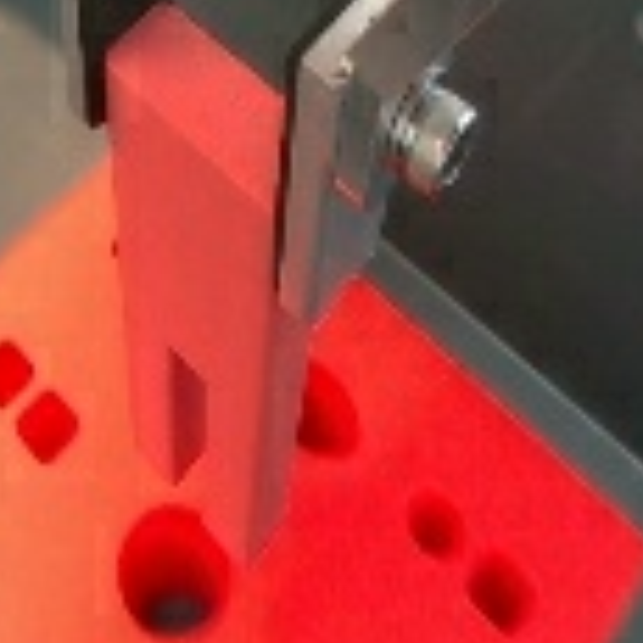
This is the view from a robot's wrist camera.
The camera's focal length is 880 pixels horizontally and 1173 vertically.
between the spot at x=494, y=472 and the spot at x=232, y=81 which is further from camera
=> spot at x=494, y=472
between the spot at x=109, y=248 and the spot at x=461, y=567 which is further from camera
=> spot at x=109, y=248
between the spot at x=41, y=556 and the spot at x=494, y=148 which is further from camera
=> spot at x=494, y=148
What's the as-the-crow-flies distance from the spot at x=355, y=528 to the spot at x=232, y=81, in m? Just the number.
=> 0.171
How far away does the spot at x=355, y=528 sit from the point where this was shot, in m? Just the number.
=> 0.291
